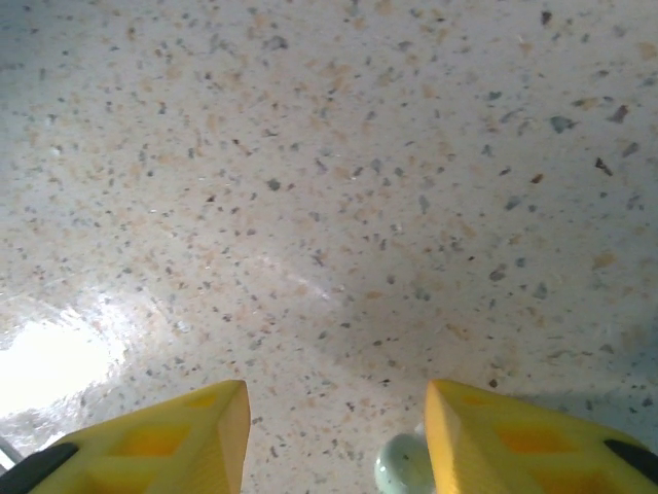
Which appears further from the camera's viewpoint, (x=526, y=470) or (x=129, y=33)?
(x=129, y=33)

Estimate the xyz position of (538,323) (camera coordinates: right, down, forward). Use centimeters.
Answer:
(4.7, 1.7, 9.1)

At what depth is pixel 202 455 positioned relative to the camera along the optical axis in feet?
0.21

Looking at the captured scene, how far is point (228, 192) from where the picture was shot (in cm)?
12.0

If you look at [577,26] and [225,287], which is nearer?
[577,26]

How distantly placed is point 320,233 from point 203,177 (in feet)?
0.14

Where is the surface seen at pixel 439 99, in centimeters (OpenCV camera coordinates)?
(2.5, -3.4, 9.1)

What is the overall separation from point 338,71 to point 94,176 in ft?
0.32

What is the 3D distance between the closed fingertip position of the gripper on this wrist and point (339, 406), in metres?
0.03

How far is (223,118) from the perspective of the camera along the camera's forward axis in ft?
0.38

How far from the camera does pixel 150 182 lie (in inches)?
5.21

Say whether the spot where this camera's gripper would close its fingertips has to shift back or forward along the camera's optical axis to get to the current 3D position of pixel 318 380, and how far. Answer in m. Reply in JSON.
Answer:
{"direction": "forward", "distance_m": 0.026}

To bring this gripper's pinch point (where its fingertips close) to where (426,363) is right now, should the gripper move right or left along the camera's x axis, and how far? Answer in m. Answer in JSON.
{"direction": "right", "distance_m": 0.023}

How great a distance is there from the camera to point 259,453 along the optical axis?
0.14 m

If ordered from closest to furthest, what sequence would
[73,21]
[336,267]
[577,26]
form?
[577,26] < [336,267] < [73,21]

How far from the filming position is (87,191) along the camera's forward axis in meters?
0.15

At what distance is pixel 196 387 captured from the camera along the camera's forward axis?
0.464ft

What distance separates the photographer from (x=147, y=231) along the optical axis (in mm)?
137

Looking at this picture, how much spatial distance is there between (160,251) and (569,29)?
0.13 metres

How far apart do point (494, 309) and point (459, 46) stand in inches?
2.35

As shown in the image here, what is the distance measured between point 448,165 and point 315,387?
7.4cm

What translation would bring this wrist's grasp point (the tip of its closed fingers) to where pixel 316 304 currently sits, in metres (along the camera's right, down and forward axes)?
(-0.005, -0.020, 0.022)

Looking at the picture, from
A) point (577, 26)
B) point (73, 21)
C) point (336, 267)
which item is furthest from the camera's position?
point (73, 21)

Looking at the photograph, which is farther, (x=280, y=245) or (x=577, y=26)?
(x=280, y=245)

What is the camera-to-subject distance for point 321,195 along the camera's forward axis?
0.353 feet

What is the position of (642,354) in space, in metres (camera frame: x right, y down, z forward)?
(0.066, 0.022, 0.084)

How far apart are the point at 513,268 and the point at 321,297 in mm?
50
